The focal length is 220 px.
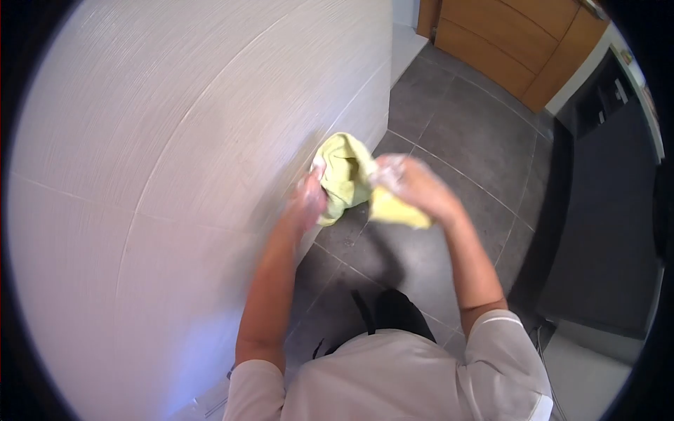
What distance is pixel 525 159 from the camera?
0.807 meters

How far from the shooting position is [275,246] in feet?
0.991

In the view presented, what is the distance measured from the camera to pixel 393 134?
918 mm

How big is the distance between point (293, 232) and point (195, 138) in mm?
189

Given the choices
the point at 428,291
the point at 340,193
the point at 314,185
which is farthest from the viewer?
the point at 428,291

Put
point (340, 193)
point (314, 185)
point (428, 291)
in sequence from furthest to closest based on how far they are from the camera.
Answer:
point (428, 291), point (340, 193), point (314, 185)

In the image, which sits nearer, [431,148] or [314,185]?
[314,185]

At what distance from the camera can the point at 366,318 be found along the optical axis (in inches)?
18.46

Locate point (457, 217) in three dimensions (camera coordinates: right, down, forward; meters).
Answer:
(0.151, 0.007, 0.249)

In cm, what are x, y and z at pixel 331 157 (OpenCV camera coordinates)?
(-1.4, -9.2, 35.5)

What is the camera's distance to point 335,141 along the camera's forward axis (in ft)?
1.133

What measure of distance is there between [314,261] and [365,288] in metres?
0.242

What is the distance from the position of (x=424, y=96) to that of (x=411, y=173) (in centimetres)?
94.8

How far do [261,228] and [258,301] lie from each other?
19.2 centimetres

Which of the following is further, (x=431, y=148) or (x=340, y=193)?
(x=431, y=148)

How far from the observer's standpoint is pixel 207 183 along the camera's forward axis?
253 mm

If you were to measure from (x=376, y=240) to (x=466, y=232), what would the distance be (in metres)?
0.632

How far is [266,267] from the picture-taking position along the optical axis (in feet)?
0.969

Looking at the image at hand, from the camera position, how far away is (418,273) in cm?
83.6

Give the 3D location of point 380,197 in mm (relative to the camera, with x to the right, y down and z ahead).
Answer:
(54, -20, 284)

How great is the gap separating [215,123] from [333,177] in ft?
0.683

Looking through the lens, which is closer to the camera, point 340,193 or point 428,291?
point 340,193

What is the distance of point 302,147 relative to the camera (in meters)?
0.424
